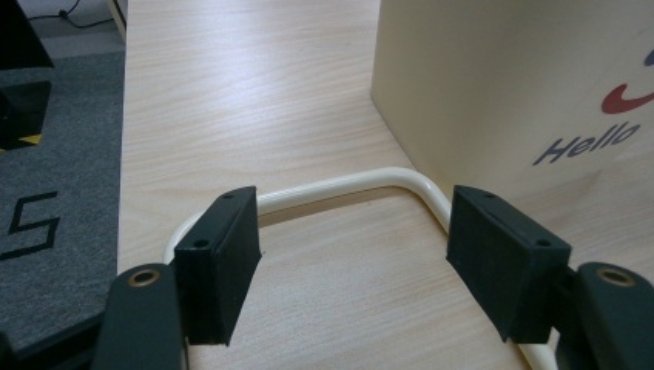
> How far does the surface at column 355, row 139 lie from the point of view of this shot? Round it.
0.24 metres
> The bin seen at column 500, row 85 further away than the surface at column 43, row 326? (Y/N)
N
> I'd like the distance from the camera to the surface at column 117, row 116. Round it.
1.17 metres
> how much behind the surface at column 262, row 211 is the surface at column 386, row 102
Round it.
0.05 metres
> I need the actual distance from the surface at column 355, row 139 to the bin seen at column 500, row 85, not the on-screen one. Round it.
0.11 metres
